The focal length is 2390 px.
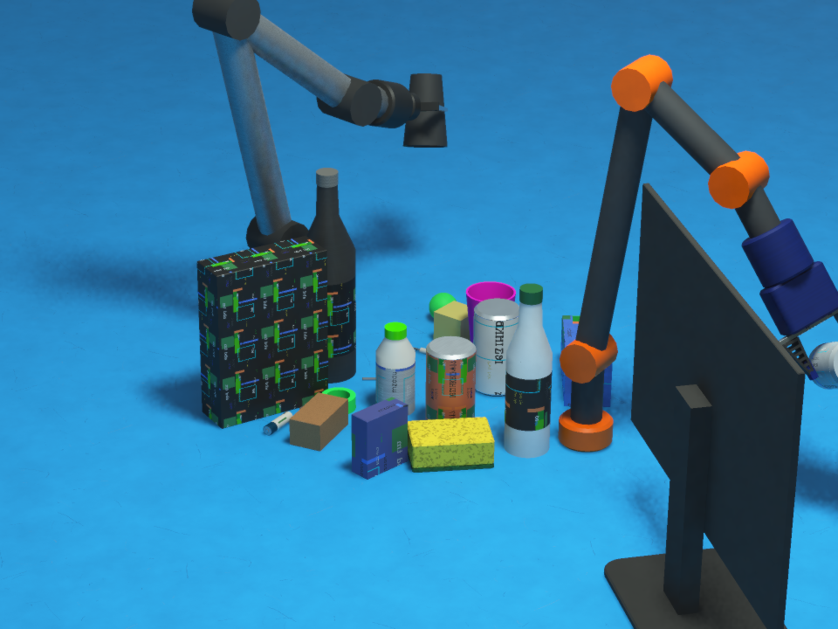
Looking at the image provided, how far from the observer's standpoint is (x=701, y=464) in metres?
2.691

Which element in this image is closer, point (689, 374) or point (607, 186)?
point (689, 374)

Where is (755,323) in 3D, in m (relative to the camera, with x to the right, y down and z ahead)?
(0.352, 0.010, 2.504)

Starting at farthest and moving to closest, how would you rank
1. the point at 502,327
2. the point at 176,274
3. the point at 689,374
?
the point at 176,274
the point at 502,327
the point at 689,374

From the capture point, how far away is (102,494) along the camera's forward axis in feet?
9.971

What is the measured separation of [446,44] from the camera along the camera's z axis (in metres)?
4.639

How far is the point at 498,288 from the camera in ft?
11.084

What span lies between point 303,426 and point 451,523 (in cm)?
27.6

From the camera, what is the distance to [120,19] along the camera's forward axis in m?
4.760

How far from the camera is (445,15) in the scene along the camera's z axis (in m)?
4.800

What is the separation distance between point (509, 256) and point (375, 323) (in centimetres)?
31.9

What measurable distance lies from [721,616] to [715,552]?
14.3 cm

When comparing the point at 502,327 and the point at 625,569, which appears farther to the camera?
the point at 502,327

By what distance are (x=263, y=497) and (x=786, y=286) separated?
0.709m

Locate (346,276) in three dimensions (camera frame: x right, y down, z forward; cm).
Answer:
(-9.8, -5.2, 326.6)

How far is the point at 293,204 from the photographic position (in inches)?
153.68

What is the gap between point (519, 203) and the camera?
154.08 inches
